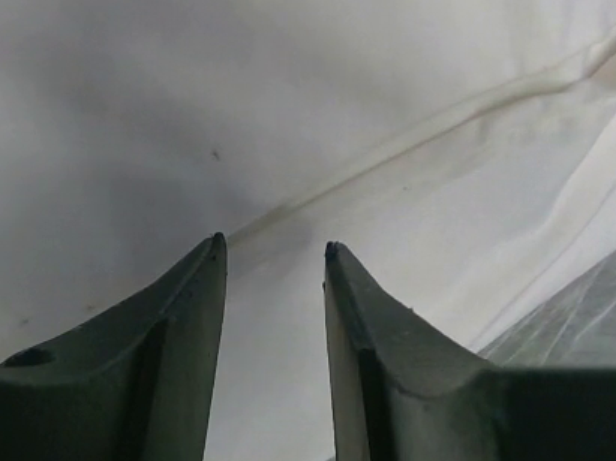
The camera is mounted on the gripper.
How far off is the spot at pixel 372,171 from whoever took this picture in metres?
0.184
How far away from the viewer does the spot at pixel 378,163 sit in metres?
0.184
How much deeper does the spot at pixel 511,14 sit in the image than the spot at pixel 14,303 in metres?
0.029
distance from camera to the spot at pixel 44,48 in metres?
0.123
